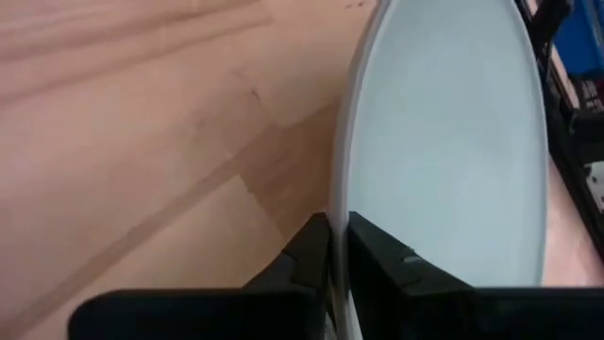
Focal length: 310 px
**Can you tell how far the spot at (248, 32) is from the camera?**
16.3 centimeters.

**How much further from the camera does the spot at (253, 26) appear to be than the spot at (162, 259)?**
4.4 centimeters.

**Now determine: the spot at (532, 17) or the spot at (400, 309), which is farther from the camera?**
The spot at (532, 17).

